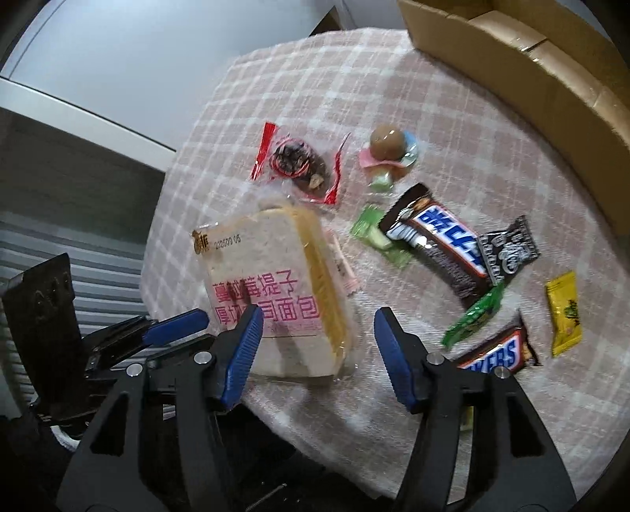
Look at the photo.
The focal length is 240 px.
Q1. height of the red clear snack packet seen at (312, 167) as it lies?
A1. 27 mm.

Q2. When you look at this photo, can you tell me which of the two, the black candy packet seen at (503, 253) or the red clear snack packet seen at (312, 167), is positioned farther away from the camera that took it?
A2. The red clear snack packet.

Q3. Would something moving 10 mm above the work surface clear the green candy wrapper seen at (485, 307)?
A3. No.

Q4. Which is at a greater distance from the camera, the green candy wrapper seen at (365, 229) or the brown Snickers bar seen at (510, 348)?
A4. The green candy wrapper.

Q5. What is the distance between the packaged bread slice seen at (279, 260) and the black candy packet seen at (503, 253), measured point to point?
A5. 120 mm.

